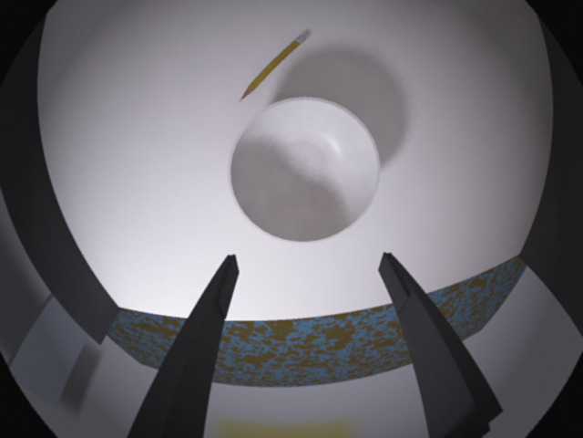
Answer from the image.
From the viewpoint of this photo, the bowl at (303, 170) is 23 cm away.
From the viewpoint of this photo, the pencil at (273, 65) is 17 cm away.
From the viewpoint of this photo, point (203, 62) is 17 cm away.
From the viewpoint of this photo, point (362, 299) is 36 cm away.
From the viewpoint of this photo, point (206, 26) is 14 cm away.
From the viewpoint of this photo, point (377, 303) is 37 cm away.
